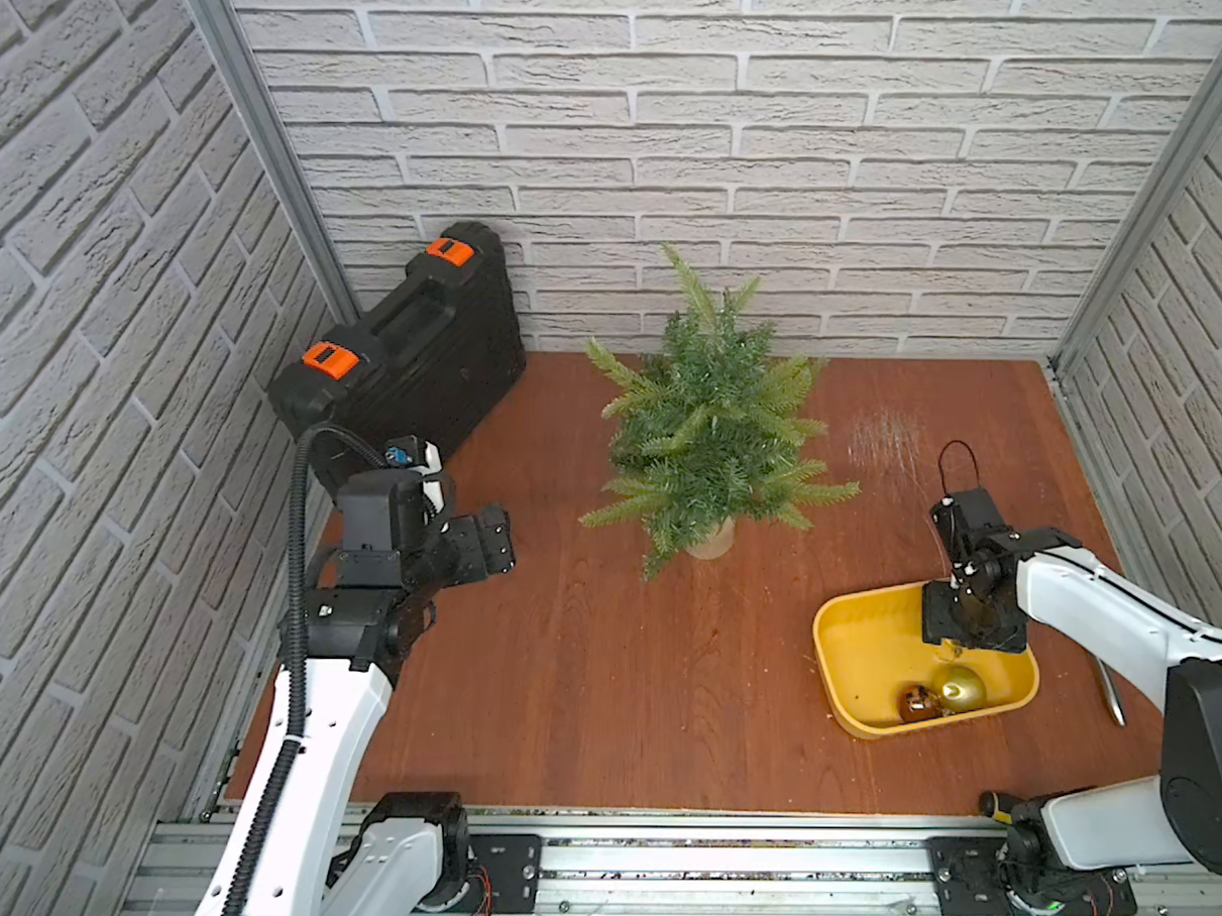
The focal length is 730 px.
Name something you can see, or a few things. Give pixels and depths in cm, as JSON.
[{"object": "black plastic tool case", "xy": [443, 345], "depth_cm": 95.5}, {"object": "beige tree pot", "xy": [720, 539], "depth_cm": 96.7}, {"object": "small green christmas tree", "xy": [709, 435], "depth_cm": 84.1}]
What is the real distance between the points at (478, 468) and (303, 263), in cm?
39.4
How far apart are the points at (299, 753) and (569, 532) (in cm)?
57.3
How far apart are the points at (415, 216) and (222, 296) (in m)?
0.292
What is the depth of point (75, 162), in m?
0.654
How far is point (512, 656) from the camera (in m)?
0.909
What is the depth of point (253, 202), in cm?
94.5
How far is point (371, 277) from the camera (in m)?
1.153
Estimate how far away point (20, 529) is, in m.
0.606
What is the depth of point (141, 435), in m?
0.742
